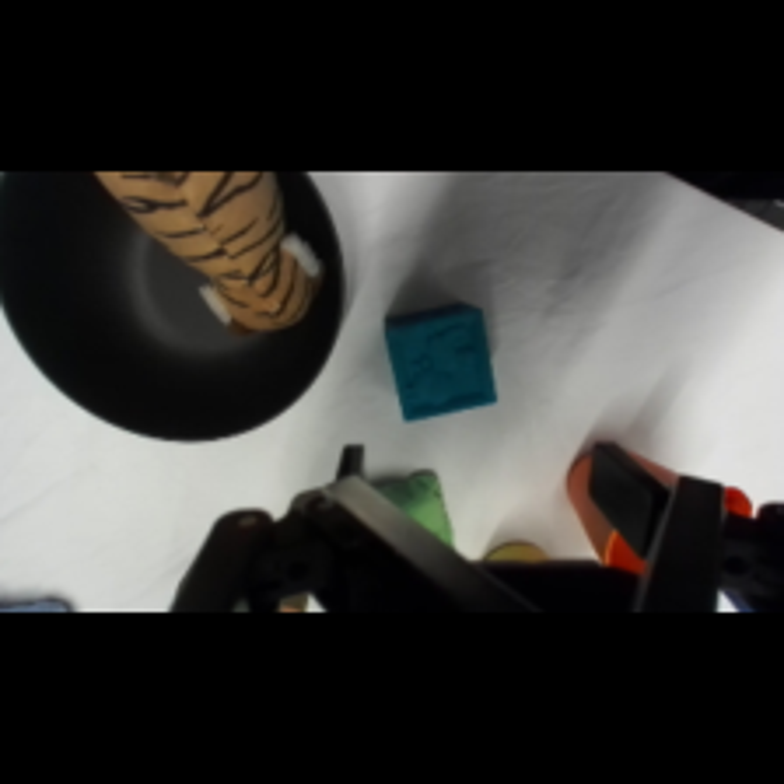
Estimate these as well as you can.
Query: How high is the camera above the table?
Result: 28.8 cm
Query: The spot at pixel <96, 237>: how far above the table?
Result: 1.7 cm
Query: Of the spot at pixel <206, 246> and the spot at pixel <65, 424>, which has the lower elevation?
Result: the spot at pixel <65, 424>
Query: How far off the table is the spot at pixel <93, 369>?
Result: 4.3 cm
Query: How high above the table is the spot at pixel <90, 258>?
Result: 1.8 cm
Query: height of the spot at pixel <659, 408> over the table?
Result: 0.0 cm
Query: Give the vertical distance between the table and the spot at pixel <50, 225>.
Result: 3.8 cm
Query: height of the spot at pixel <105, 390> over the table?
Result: 4.9 cm
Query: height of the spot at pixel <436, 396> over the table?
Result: 4.9 cm
